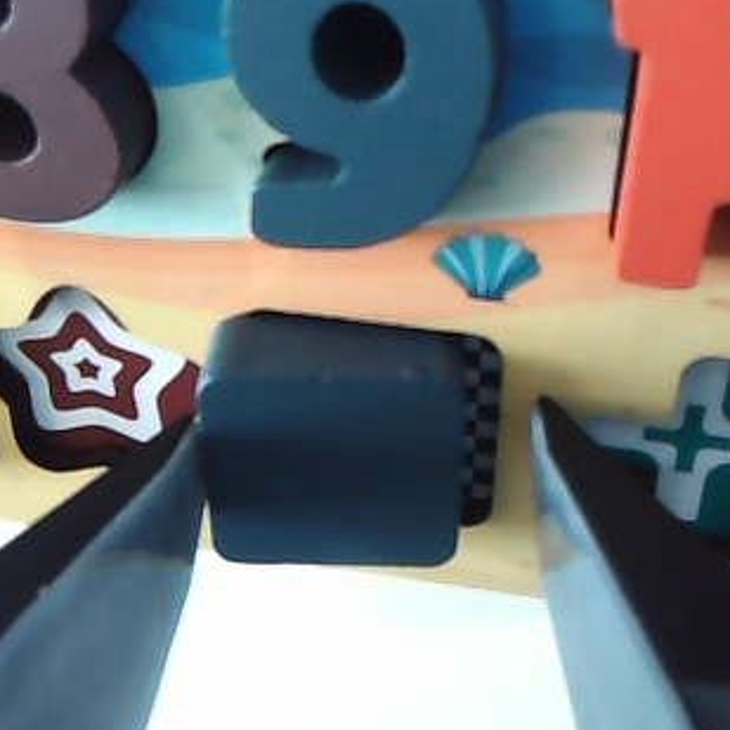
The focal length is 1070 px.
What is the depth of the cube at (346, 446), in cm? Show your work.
Actual size ≈ 2.9 cm
Endpoints: (342, 565), (352, 322)
Apparent size = √((352 - 342)² + (565 - 322)²) = 243 px
Distance from the camera = focal length × actual size / apparent size = 1070 × 2.9 / 243 = 12.8 cm
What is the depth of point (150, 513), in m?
0.098
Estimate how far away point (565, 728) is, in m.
0.168
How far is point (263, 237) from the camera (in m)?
0.121
